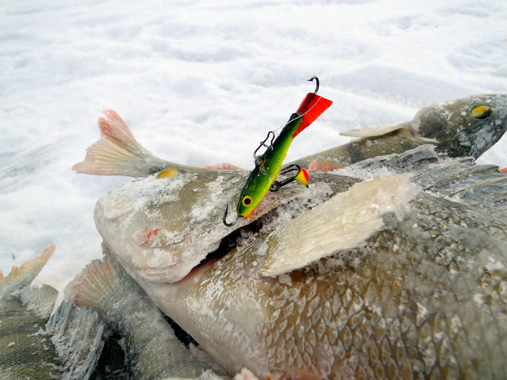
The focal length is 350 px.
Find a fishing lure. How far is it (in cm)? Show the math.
Position in the image: (278, 156)
Opposite edges: (231, 225), (318, 80)
Span in the image = √((318 - 231)² + (225 - 80)²) = 169 px
Real span ≈ 6.3 cm
Depth = focal length × real span / span in the image = 350 × 6.3 / 169 = 13.0 cm
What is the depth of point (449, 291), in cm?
11.6
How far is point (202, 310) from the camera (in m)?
0.151
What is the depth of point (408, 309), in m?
0.118
